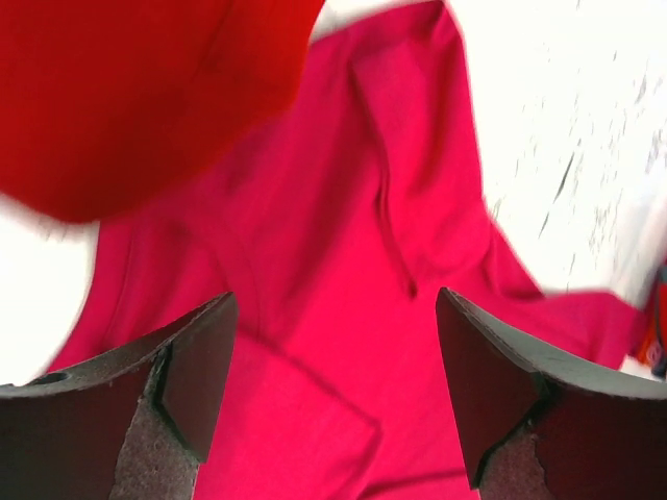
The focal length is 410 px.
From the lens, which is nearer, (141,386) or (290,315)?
(141,386)

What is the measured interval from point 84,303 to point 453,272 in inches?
9.22

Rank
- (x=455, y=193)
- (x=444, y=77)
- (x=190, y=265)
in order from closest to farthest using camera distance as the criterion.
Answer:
(x=190, y=265), (x=444, y=77), (x=455, y=193)

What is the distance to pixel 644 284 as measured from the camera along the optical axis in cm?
52.8

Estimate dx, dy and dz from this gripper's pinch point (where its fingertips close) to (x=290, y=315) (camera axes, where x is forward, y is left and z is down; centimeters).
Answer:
(8.9, 2.7, 1.9)

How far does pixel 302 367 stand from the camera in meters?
0.252

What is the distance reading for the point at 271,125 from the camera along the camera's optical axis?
20.2 cm

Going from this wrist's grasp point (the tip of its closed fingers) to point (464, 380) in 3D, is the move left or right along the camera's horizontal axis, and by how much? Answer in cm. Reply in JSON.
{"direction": "right", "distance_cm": 3.8}

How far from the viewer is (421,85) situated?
0.759 ft

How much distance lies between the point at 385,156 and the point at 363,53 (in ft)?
0.182

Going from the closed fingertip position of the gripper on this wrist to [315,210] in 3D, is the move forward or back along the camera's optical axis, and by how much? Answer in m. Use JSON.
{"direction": "forward", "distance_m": 0.082}

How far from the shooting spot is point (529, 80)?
1.017 feet

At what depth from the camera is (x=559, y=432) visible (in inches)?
2.62

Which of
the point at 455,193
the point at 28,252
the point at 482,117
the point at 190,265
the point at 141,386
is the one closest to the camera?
the point at 141,386

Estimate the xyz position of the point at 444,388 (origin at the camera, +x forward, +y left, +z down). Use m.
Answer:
(0.341, -0.088, 0.114)

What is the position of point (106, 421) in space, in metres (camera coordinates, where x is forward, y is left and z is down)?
(0.066, 0.038, 0.028)

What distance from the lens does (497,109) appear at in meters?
0.298

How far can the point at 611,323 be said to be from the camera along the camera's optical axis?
0.489m

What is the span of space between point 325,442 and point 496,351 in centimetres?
21.8

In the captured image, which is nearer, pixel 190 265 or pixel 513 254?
pixel 190 265

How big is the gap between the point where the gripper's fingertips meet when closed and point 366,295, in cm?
12.1

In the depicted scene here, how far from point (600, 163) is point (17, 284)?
0.463m

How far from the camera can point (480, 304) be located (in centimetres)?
34.1

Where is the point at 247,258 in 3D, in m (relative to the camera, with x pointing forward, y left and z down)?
(0.215, 0.049, 0.004)

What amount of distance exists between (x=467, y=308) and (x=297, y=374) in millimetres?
152

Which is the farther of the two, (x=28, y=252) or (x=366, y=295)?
(x=366, y=295)

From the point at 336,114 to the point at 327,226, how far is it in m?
0.062
